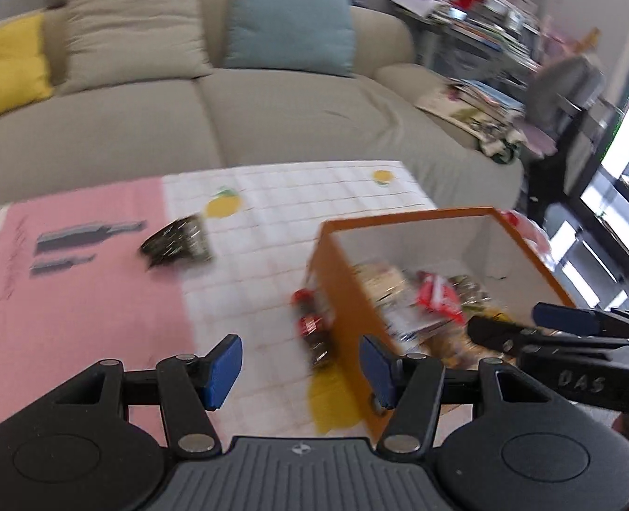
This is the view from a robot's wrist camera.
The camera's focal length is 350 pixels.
In this image, the depth of the worktop at (79, 320) is roughly 33.7 centimeters.
Between the worktop at (79, 320) and the dark triangular snack packet at (177, 243), the distance is 16.0 centimeters.
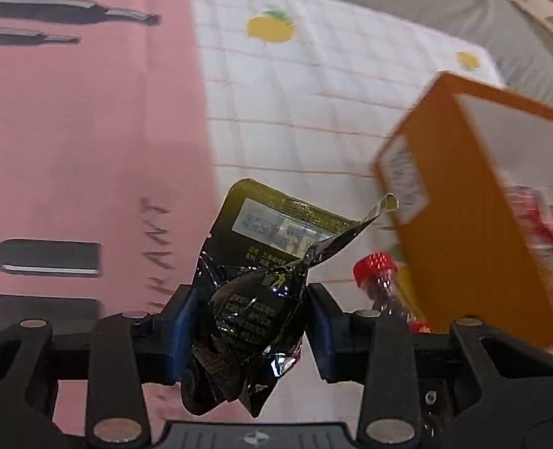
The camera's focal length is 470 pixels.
In this image, the depth of the crumpled black snack packet at (254, 299) is roughly 13.8 centimeters.
Between the orange box at (534, 206) and the crumpled black snack packet at (254, 299), the distance is 35.0 centimeters.
